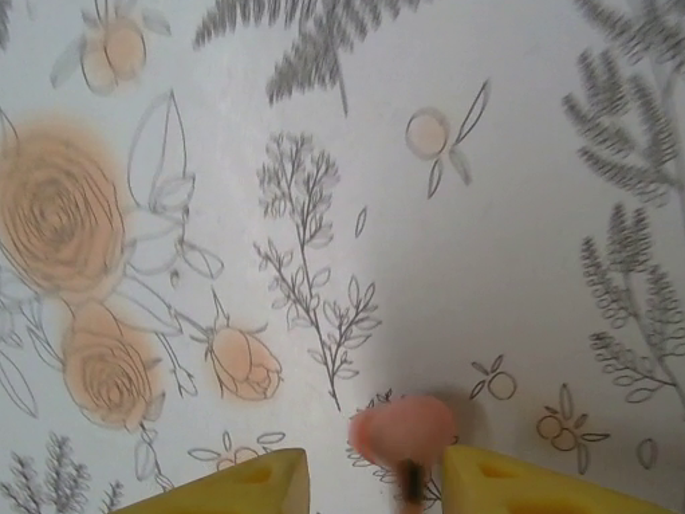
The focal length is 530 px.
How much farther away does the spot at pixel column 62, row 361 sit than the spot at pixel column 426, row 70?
40 mm
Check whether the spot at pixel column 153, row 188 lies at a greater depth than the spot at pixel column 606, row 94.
yep
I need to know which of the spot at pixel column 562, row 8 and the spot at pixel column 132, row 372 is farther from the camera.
the spot at pixel column 132, row 372
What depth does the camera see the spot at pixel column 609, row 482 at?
102 mm
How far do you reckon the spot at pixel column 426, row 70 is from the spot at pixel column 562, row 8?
25 mm
